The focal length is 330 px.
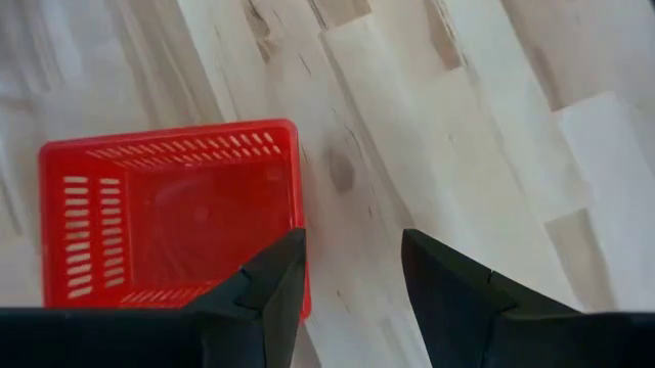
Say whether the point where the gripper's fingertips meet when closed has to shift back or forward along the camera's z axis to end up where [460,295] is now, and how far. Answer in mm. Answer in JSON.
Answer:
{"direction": "back", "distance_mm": 39}

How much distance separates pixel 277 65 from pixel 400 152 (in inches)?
4.49

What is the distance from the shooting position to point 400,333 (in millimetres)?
236

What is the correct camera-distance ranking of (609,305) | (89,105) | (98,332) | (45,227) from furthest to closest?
1. (89,105)
2. (609,305)
3. (45,227)
4. (98,332)

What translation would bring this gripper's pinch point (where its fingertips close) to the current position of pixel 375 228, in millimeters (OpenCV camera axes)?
(23, 11, 132)

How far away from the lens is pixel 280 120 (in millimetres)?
188

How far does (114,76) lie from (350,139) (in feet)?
0.634

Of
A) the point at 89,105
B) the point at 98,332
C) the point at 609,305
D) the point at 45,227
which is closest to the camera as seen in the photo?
the point at 98,332

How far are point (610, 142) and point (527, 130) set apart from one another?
0.059m

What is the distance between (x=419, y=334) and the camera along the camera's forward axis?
23.5cm

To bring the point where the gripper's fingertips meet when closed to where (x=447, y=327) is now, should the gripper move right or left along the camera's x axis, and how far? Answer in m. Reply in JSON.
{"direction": "right", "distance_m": 0.017}

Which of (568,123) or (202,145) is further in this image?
(568,123)

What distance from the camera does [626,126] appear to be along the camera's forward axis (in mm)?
236

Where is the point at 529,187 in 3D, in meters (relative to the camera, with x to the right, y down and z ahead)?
(0.144, 0.000, 0.237)

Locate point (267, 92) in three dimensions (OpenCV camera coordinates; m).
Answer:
(-0.047, -0.072, 0.252)

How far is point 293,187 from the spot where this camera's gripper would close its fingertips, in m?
0.088

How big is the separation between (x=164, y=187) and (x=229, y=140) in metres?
0.082

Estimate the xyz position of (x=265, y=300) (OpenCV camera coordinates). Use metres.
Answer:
(-0.012, 0.021, 0.061)

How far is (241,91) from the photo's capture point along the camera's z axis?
0.253m

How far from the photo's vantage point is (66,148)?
19.7 cm

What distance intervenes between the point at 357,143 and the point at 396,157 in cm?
3.0

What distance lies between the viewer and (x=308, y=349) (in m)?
0.238

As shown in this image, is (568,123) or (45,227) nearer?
(45,227)

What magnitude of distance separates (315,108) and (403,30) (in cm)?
8.9

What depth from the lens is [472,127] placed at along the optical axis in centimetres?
24.2

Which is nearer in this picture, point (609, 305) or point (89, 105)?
point (609, 305)

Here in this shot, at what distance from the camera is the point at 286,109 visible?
0.820ft
